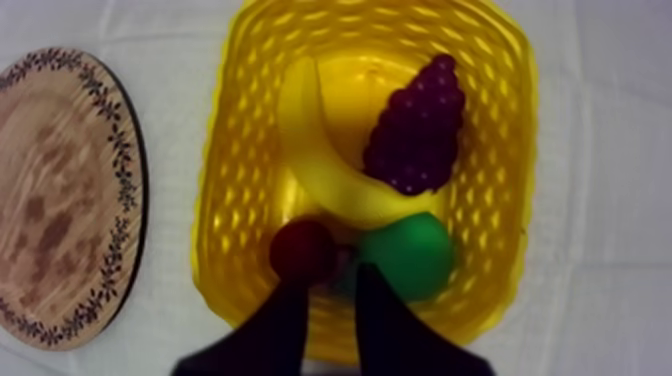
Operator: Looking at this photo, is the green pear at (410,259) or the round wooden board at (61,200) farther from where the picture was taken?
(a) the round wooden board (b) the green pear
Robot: a
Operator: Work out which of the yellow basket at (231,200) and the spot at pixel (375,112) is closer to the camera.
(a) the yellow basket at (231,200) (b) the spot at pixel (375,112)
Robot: a
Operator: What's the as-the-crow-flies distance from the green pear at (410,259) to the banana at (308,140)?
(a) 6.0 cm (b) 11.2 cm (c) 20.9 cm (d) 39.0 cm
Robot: b
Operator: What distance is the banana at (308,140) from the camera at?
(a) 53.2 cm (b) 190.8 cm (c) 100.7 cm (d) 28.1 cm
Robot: d
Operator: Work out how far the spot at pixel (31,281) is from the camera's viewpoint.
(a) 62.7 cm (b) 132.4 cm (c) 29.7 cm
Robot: c
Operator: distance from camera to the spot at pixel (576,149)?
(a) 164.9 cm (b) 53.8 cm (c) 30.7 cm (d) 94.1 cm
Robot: c
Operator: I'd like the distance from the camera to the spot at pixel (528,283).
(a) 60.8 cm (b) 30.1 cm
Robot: b
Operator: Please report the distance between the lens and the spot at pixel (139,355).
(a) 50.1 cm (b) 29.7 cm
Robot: b
